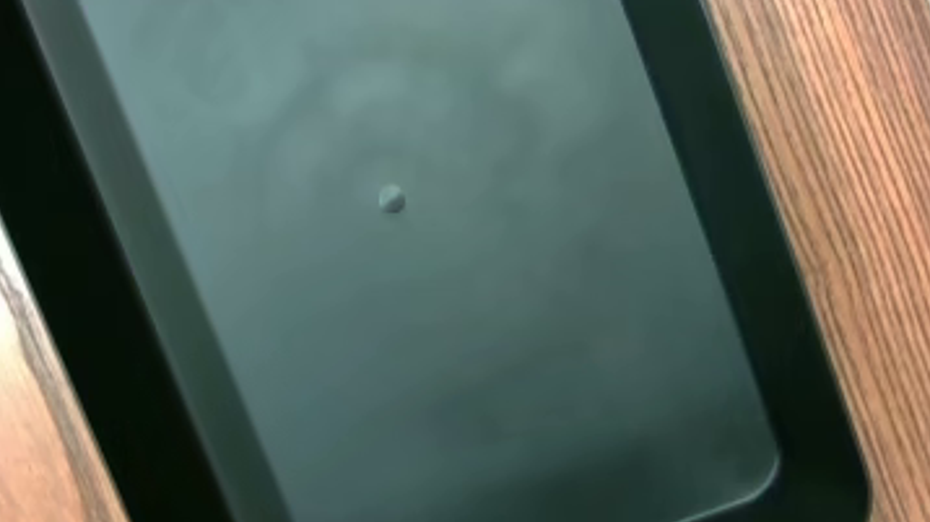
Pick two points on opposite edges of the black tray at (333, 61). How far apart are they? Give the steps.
Physical size ≈ 19.3 cm
Edges: (48, 317), (726, 76)
Size in the image = √((726 - 48)² + (317 - 76)²) = 720 px
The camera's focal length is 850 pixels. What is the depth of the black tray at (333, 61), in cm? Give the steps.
Depth = focal length · physical size / size in the image = 850 · 19.3 / 720 = 22.8 cm
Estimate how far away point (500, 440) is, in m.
0.262
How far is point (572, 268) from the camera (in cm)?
25.6
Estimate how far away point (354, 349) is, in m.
0.261
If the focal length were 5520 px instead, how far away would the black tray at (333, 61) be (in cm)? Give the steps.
Depth = focal length · physical size / size in the image = 5520 · 19.3 / 720 = 148.0 cm
